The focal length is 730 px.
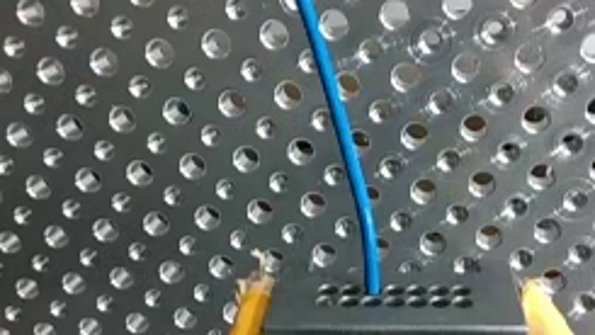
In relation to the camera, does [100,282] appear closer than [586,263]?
No

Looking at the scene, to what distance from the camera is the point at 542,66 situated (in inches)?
8.93

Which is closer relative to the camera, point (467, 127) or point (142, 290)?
point (467, 127)

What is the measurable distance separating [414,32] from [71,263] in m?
0.158

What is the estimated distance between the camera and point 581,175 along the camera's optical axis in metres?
0.235

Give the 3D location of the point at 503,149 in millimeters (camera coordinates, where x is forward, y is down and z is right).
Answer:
(243, -6, 70)

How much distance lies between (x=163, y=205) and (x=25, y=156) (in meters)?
0.052

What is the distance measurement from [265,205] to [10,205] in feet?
0.315

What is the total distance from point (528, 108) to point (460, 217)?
0.149 ft

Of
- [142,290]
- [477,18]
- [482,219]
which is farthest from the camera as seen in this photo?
[142,290]

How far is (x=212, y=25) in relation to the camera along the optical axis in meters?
0.247

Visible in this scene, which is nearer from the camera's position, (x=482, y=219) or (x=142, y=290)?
(x=482, y=219)

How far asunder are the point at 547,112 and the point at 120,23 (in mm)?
145

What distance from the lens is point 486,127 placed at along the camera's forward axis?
238mm

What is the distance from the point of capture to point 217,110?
10.10 inches

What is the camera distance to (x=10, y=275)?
29.9 cm

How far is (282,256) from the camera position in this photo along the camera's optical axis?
0.270m

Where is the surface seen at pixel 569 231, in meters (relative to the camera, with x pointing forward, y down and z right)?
(0.242, 0.022, 0.093)

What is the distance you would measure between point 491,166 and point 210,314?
0.402 feet

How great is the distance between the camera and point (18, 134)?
278 millimetres

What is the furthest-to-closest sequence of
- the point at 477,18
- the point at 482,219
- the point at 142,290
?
the point at 142,290 > the point at 482,219 > the point at 477,18

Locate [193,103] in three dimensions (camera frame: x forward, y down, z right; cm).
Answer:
(25.8, -2.2, -3.5)

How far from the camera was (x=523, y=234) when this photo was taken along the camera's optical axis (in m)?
0.246
